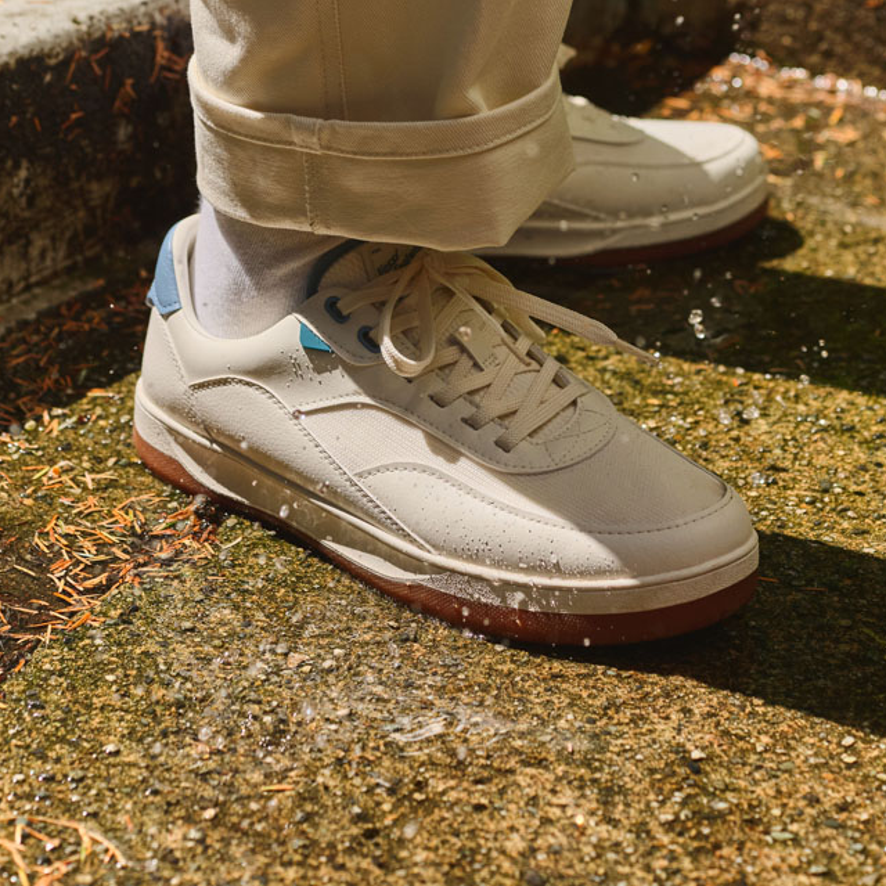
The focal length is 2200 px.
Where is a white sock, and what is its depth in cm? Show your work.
Pixel: (249, 273)
Edge pixels: (193, 294), (339, 238)
Size in pixels = √((339 - 193)² + (294 - 238)²) = 156 px
Actual size ≈ 7.2 cm
Depth = focal length · actual size / size in pixels = 2200 · 7.2 / 156 = 101.5 cm
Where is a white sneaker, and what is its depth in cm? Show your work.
Pixel: (445, 449)
Edge pixels: (151, 327), (749, 587)
Size in pixels = √((749 - 151)² + (587 - 327)²) = 652 px
Actual size ≈ 29.5 cm
Depth = focal length · actual size / size in pixels = 2200 · 29.5 / 652 = 99.5 cm
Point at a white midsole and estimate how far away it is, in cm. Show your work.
Pixel: (406, 555)
Edge pixels: (140, 434), (744, 577)
Size in pixels = √((744 - 140)² + (577 - 434)²) = 621 px
Actual size ≈ 28.1 cm
Depth = focal length · actual size / size in pixels = 2200 · 28.1 / 621 = 99.5 cm
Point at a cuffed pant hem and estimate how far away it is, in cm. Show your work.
Pixel: (384, 169)
Edge pixels: (198, 166), (569, 172)
Size in pixels = √((569 - 198)² + (172 - 166)²) = 371 px
Actual size ≈ 16.0 cm
Depth = focal length · actual size / size in pixels = 2200 · 16.0 / 371 = 94.9 cm
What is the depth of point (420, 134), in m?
0.927
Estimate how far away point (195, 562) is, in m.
1.023
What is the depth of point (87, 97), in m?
1.222
